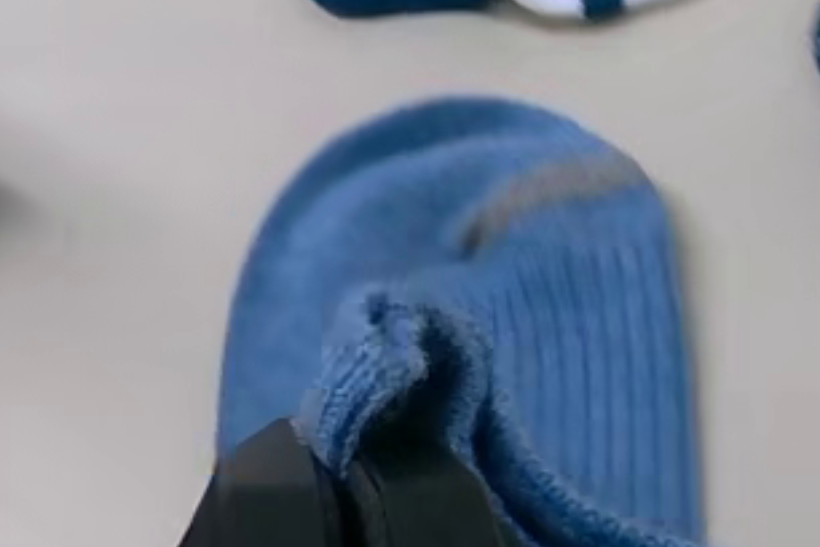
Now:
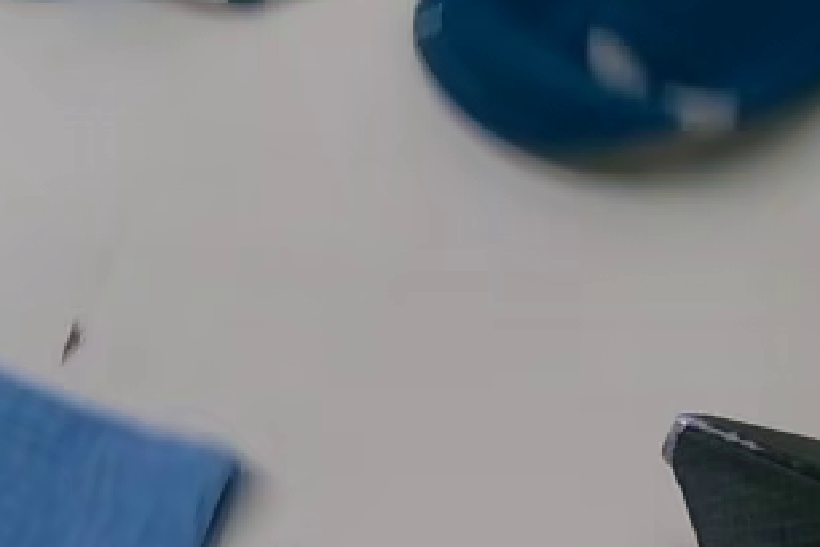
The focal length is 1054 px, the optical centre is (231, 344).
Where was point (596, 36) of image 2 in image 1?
out of view
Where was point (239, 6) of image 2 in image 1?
[592, 22]
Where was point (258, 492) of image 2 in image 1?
out of view
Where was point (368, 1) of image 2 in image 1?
[739, 6]
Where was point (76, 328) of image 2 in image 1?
hidden
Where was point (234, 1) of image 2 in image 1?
[589, 17]
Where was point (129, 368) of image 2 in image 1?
hidden
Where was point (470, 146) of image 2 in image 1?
out of view
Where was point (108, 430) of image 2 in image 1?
hidden
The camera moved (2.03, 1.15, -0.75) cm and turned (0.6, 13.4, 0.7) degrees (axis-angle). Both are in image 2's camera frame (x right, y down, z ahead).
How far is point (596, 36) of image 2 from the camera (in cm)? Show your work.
In image 1: out of view, so can't triangulate
Depth by eye ≈ 19.3 cm
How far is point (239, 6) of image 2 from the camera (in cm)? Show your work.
In image 1: (592, 22)
Lens distortion: small
Without the rotation = (592, 22) rotated by (-0.6, -13.4, -0.7) degrees = (328, 47)
Parallax in x = 328 − 239 = 89 px
Pixels from centre = 328 − 231 = 97 px
Depth = (focal length × move right − pixels from centre × move ahead) ÷ parallax = (1054 × 2.03 − 97 × (-0.75)) ÷ 89 = (2139.62 − (-72.75)) ÷ 89 = 2212.37 ÷ 89 = 24.9 cm
